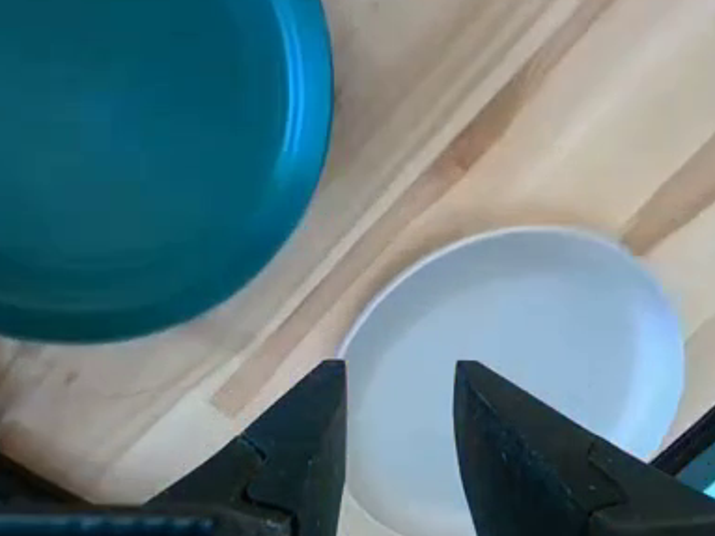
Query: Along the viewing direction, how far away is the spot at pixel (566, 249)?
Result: Measured from the camera, the spot at pixel (566, 249) is 29.5 cm away.
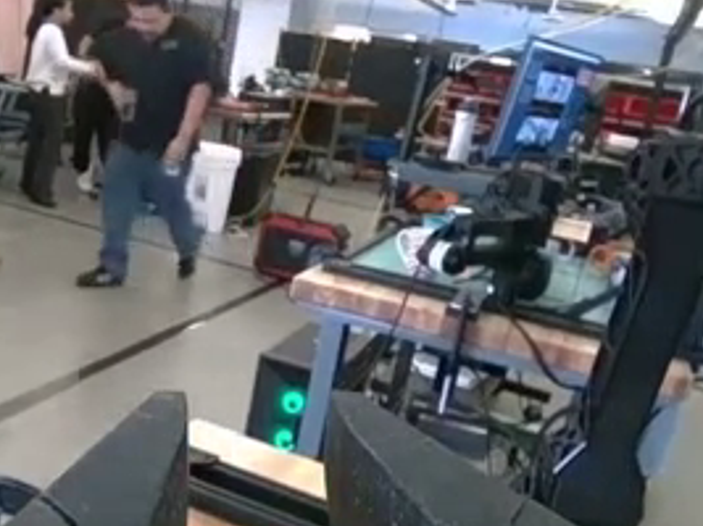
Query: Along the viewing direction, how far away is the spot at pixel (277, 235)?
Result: Measured from the camera, the spot at pixel (277, 235) is 533.4 cm away.
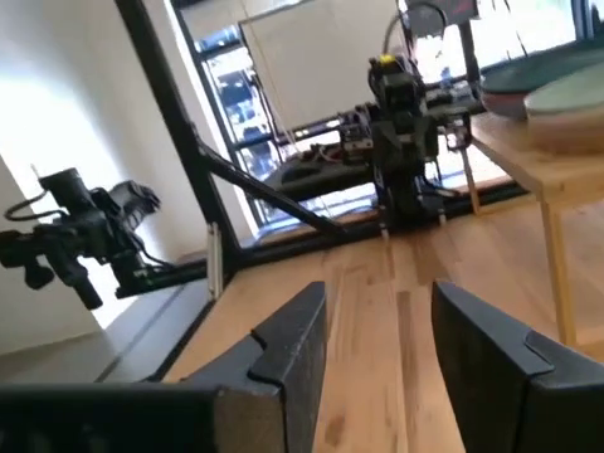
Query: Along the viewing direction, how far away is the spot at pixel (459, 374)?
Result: Measured from the camera, the spot at pixel (459, 374) is 8.2 cm away.
